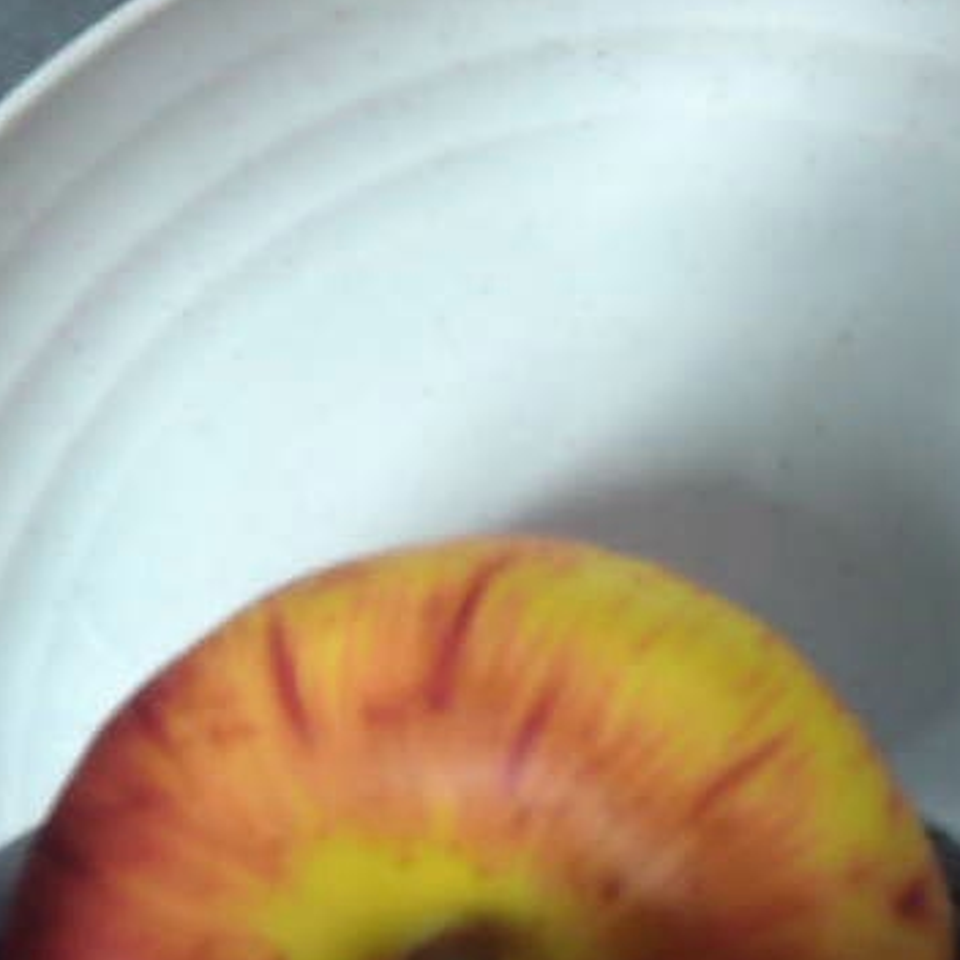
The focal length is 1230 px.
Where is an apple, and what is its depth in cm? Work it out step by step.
Location: (486, 822)
Edges: (25, 874), (939, 874)
Apparent span = 939 − 25 = 914 px
Physical span ≈ 6.3 cm
Depth = focal length × physical span / apparent span = 1230 × 6.3 / 914 = 8.5 cm
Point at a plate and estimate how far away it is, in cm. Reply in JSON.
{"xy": [857, 263], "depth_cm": 13.0}
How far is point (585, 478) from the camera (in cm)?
13.5
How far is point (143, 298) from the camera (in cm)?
13.0
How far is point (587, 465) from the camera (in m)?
0.135
